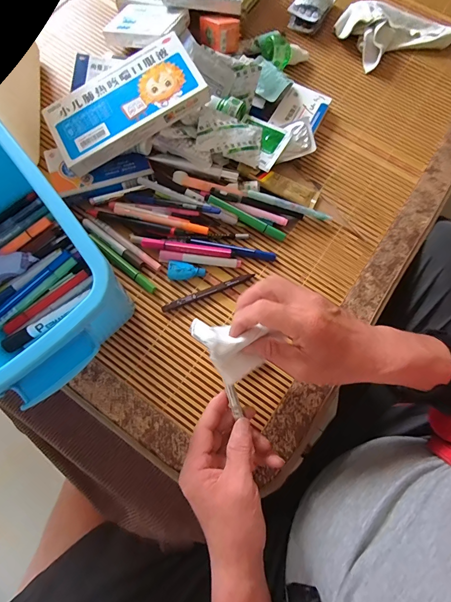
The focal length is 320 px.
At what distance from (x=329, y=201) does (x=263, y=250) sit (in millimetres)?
128

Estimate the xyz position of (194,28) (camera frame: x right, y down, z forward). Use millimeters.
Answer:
(-52, -456, 540)

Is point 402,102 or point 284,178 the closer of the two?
point 284,178

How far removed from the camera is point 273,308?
297mm

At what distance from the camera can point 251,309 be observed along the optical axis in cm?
30.4

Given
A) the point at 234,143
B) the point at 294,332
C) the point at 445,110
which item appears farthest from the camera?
the point at 445,110

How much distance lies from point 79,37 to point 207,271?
0.49 m

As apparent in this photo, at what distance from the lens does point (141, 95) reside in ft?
1.40

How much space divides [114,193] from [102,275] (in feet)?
0.77

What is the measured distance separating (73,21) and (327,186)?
543mm

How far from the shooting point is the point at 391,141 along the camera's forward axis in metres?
0.52

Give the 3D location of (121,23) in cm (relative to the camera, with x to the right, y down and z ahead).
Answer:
(-16.9, -44.9, 52.3)

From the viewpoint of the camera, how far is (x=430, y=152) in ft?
1.70

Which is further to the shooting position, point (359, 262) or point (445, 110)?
point (445, 110)

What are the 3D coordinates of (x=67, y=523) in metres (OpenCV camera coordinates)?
(-0.263, 0.369, 0.536)

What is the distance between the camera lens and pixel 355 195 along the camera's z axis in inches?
19.49

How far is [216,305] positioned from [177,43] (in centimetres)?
35.3

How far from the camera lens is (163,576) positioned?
1.460 ft

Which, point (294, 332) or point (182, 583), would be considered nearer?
point (294, 332)

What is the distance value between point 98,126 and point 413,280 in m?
0.49

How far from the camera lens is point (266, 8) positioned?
1.968 feet

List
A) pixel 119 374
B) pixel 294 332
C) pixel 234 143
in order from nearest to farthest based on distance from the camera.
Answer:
1. pixel 294 332
2. pixel 119 374
3. pixel 234 143

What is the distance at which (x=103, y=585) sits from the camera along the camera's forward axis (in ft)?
1.43
